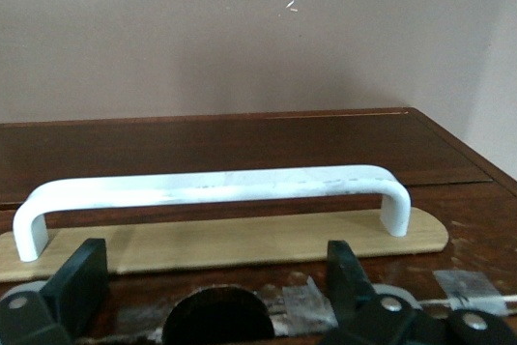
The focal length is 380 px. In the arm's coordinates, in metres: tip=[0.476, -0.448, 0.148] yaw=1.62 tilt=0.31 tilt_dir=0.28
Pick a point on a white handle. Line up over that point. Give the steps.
White handle: pixel (289, 183)
Going straight down, the gripper lands at: (216, 261)
Offset right in the image ~ 0.031 m
Offset up in the image ~ 0.039 m
Image right, in the arm's axes = (cos(yaw), sin(yaw)) = (cos(1.62), sin(1.62)) = (-0.049, 0.999)
Image up, in the arm's axes = (-sin(yaw), cos(yaw)) = (-0.999, -0.049)
Move = offset right * image right + offset up * image up = 0.031 * (-0.049, 0.999) + 0.039 * (-0.999, -0.049) = (-0.040, 0.029) m
Goal = tip + move = (0.476, -0.448) + (-0.040, 0.029) = (0.436, -0.419) m
Length of the move = sqrt((-0.040)**2 + 0.029**2) = 0.049 m
Lined up already (within 0.02 m)? 0.049 >= 0.02, so no
